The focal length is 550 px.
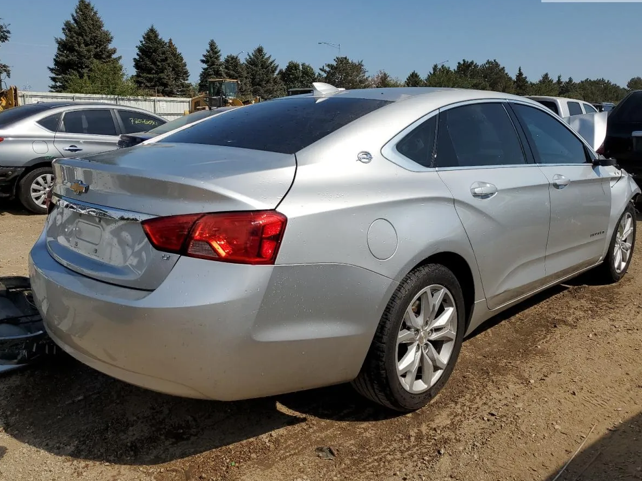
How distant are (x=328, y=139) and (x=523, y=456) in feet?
5.50

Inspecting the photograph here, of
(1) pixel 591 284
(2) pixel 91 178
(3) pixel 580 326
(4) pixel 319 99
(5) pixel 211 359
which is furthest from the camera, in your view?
(1) pixel 591 284

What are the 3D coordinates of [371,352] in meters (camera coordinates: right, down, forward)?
(0.23, 0.51, 2.47)

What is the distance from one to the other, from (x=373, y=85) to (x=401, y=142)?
2412 inches

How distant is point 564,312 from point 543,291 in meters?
0.22

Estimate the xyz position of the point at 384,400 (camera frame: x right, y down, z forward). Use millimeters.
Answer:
(303, 765, 2617)

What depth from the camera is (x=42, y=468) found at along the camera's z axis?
7.81 feet

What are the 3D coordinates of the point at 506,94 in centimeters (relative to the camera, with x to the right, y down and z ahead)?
(132, -104, 387)

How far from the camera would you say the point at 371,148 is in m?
2.57

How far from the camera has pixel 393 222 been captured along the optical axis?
2441 millimetres

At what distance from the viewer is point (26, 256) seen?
553 cm

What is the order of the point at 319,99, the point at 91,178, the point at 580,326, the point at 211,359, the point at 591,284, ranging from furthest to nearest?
the point at 591,284
the point at 580,326
the point at 319,99
the point at 91,178
the point at 211,359

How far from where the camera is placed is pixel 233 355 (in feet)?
6.77

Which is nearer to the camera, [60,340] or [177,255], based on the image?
[177,255]

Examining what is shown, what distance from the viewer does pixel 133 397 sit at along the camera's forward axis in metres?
2.96

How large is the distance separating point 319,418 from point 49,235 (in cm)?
164

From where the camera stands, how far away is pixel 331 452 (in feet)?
8.19

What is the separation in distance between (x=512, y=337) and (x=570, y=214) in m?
0.95

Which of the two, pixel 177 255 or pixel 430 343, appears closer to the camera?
pixel 177 255

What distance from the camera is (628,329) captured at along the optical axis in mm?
3899

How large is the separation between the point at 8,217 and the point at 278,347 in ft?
23.9

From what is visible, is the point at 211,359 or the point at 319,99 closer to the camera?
the point at 211,359

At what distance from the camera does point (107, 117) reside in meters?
8.74
